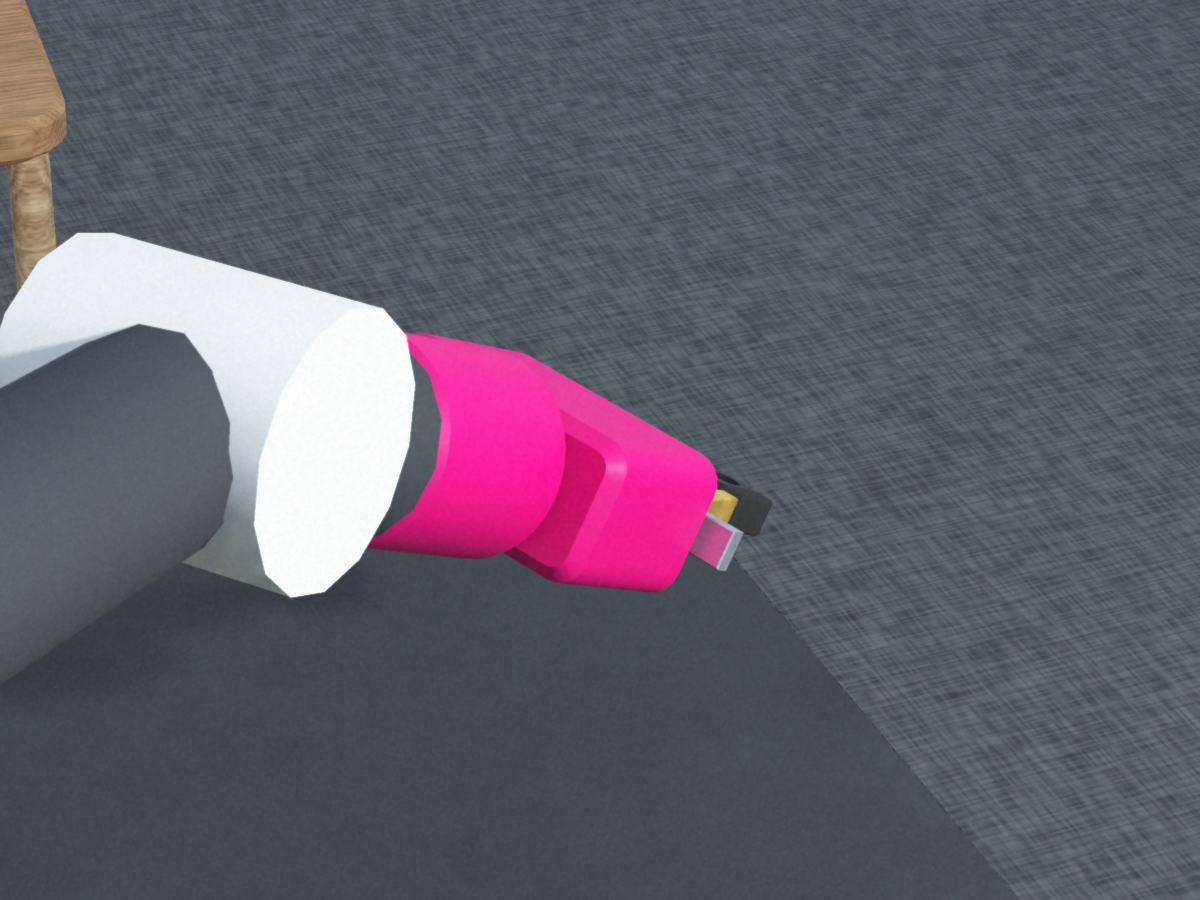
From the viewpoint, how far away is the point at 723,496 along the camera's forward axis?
1198mm

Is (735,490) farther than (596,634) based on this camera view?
No

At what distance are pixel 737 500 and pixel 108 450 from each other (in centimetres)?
34.7

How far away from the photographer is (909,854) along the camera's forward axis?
1.25m

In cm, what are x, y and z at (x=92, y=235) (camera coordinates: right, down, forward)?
(-13.5, -5.7, 100.1)

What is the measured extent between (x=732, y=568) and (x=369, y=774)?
18.3cm

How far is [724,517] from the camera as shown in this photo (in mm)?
1204

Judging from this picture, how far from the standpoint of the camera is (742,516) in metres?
1.21

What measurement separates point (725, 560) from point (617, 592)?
0.25 m

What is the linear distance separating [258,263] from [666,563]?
2.16 m

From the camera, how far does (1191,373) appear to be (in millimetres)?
3112

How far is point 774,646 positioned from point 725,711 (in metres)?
0.04

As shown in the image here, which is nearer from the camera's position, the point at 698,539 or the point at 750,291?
the point at 698,539

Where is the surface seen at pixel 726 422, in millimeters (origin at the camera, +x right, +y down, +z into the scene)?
(102, -22, 3039)

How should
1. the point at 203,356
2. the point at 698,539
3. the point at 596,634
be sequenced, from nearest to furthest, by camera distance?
the point at 203,356 < the point at 698,539 < the point at 596,634

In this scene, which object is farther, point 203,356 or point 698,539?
point 698,539

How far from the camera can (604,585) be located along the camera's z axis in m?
1.12

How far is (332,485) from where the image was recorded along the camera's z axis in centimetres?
98.2

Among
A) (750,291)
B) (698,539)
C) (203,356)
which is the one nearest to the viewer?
(203,356)

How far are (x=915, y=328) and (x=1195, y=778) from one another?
2.137 ft

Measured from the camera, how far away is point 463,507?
1060 millimetres

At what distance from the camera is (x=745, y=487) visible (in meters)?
1.23

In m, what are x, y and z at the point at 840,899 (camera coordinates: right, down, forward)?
(0.079, 0.147, 1.232)
